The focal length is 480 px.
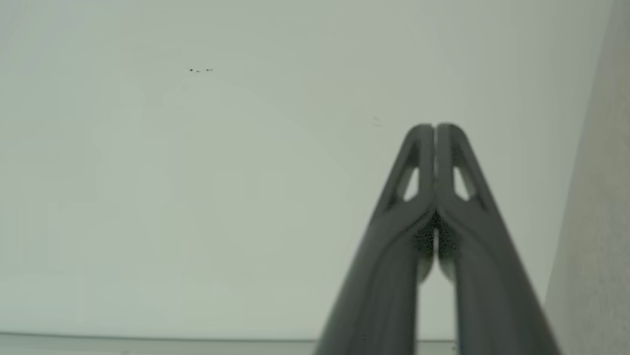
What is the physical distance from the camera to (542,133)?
0.67 m

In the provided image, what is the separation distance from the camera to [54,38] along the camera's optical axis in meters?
0.71

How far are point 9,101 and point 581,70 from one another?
33.26 inches

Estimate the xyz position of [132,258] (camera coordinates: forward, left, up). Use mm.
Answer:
(1008, 330, -145)

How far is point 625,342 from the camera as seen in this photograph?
11.77 inches

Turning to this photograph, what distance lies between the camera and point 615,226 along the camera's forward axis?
1.020 feet

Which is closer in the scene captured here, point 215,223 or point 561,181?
point 561,181

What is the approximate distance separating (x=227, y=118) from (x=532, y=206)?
51.1 centimetres

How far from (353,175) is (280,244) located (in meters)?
0.20

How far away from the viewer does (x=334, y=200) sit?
0.83 metres

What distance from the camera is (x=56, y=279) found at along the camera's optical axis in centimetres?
109.7

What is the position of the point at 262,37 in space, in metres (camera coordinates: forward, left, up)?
(0.655, 0.070, 0.189)

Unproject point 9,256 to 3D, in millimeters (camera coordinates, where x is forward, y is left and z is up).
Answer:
(1066, 568, -142)

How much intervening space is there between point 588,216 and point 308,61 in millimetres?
426

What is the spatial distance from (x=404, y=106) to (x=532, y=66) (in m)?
0.19

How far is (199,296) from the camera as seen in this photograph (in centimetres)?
99.8

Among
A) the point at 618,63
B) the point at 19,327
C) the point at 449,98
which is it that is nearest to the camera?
the point at 618,63

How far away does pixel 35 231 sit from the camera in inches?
39.86

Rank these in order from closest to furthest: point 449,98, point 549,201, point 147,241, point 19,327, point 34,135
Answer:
point 449,98 < point 549,201 < point 34,135 < point 147,241 < point 19,327

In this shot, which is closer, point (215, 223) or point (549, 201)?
point (549, 201)

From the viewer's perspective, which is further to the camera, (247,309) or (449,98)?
(247,309)

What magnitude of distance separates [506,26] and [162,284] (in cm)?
79.2

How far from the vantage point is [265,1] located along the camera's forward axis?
0.62 meters
